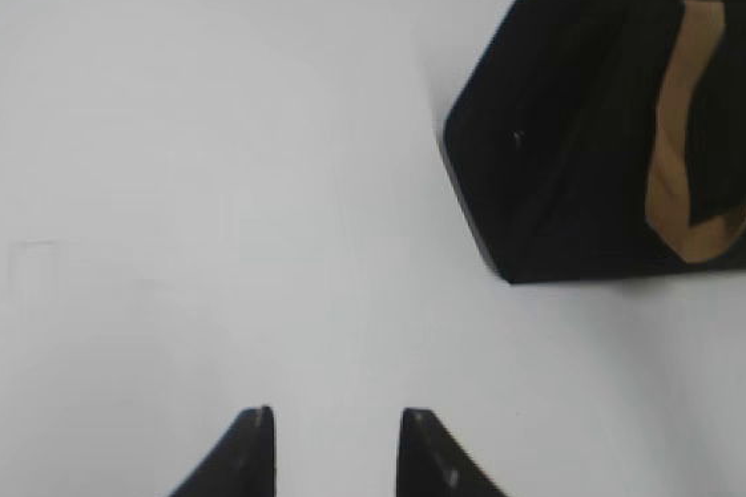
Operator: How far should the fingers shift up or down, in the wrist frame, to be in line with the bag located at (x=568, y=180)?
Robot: Jog 0.004m up.
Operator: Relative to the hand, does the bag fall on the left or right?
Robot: The bag? right.
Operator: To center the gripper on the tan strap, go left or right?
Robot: Right!
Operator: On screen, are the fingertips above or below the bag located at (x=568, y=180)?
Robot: In the photo, the fingertips are below the bag located at (x=568, y=180).
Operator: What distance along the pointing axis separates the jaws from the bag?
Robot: 0.233m along the approach axis.
